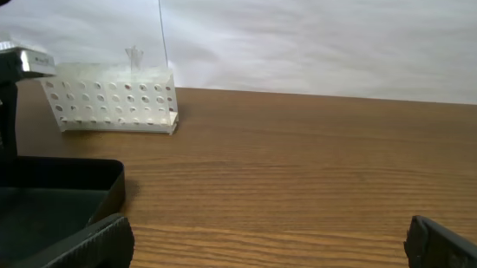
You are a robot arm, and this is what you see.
If the wrist turned the camera away from the white perforated plastic rack seen at (105, 96), would it be turning right or left?
right
In a 1x2 grid whose cells are indexed by increasing x, which cell contains the black tray seen at (58, 193), column 1 or column 0?
column 0
